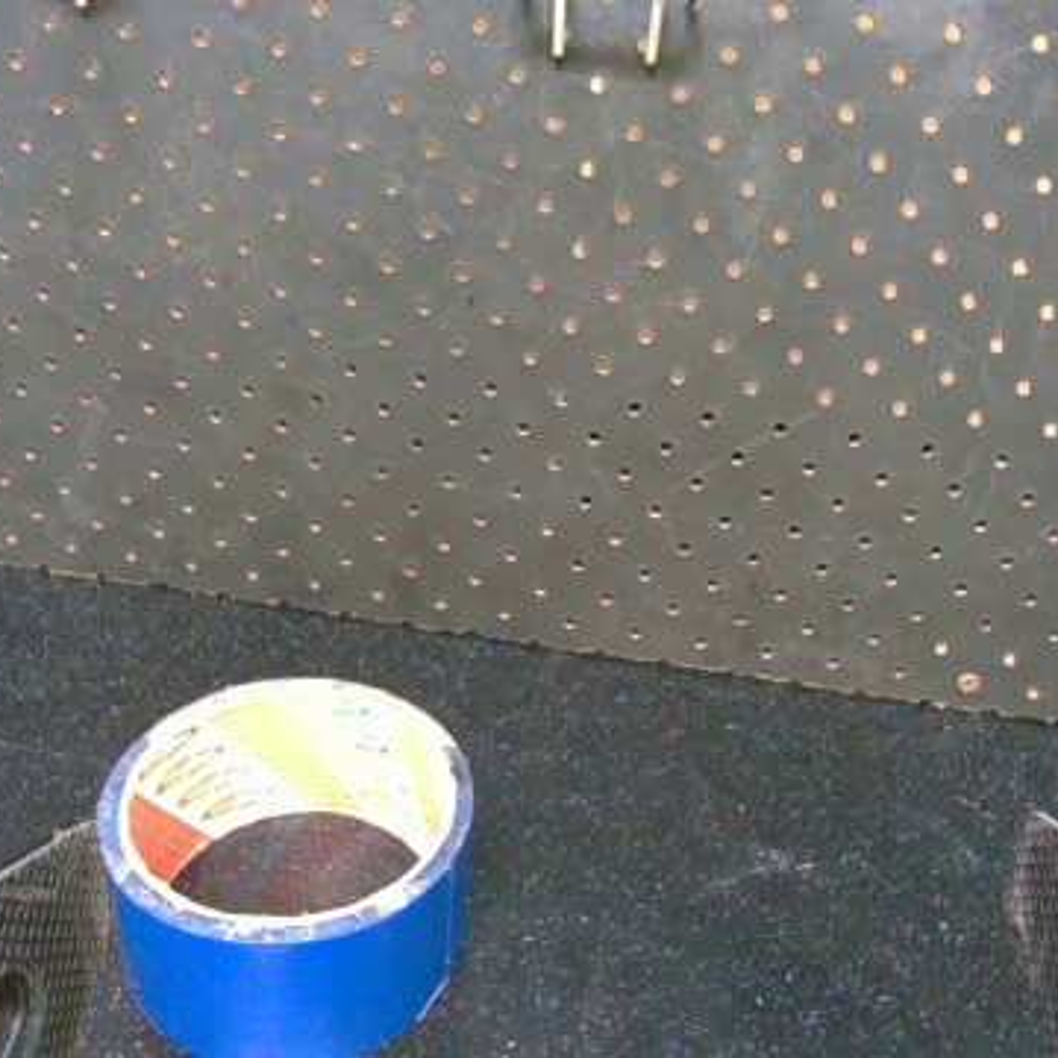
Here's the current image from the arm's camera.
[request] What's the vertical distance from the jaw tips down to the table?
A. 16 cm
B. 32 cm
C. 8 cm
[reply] A
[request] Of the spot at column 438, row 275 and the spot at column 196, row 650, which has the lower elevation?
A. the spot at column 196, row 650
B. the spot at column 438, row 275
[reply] A
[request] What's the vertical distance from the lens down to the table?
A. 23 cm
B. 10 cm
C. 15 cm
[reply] A
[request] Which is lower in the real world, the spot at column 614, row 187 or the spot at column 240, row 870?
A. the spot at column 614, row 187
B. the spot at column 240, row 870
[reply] B
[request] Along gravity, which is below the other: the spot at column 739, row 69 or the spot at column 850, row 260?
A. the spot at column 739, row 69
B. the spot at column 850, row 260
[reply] B
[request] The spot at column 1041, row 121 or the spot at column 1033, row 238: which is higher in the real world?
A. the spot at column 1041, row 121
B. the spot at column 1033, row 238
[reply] A
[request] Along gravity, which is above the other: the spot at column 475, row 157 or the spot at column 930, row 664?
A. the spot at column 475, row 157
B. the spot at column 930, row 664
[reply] A
